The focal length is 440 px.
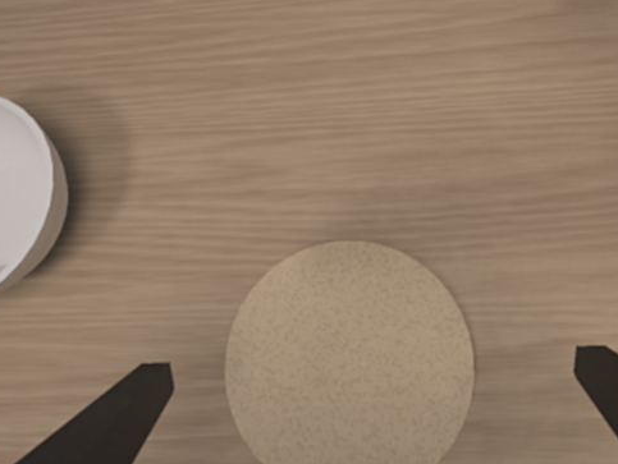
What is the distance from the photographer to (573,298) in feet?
0.545

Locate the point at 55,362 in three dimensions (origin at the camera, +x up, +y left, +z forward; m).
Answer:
(-0.058, 0.110, 0.208)

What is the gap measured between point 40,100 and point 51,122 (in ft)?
0.049

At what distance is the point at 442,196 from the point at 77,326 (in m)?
0.173

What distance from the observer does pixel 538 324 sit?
6.58 inches

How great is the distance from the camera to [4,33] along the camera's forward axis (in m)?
0.256

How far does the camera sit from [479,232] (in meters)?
0.180

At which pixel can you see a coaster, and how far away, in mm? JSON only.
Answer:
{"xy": [349, 370], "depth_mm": 176}

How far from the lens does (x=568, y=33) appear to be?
0.191 meters

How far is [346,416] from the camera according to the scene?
0.565 feet

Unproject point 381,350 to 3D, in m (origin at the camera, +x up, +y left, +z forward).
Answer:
(-0.049, -0.030, 0.175)

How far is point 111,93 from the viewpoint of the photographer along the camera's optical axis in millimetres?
234

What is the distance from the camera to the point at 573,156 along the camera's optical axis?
0.585 feet
